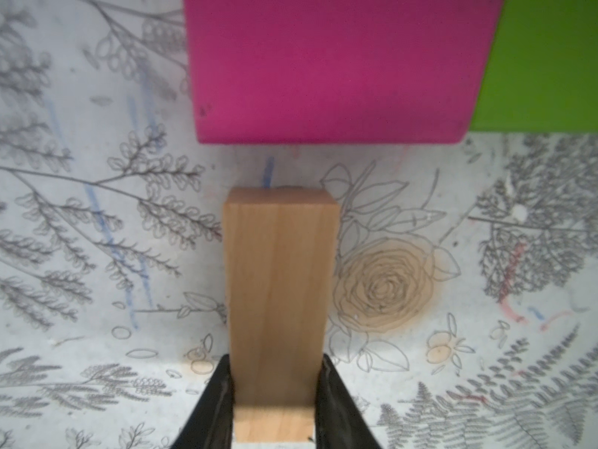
Q: lateral offset of the green block at pixel (561, 72) from the end effector's fingertips.
Answer: right 2.4 inches
wrist camera: gripper needs up or down to point at the green block at pixel (561, 72)?
Answer: up
